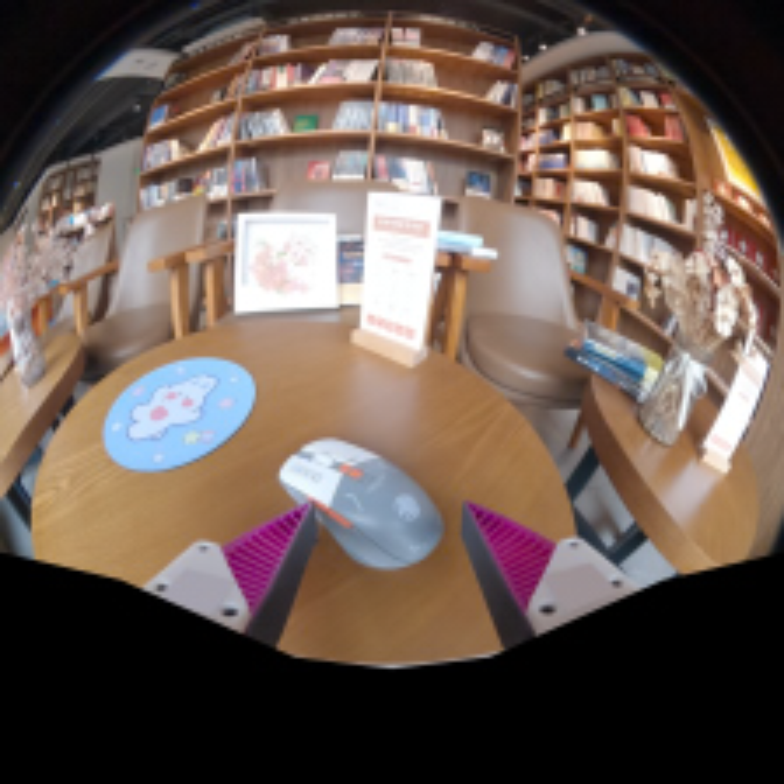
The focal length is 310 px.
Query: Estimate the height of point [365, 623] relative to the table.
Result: approximately 0 mm
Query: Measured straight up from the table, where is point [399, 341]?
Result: approximately 20 mm
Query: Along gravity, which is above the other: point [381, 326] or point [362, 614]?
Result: point [381, 326]
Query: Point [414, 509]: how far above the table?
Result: approximately 33 mm
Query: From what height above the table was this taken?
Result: approximately 199 mm
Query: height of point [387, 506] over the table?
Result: approximately 35 mm
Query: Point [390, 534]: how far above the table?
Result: approximately 27 mm
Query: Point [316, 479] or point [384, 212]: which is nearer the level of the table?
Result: point [316, 479]
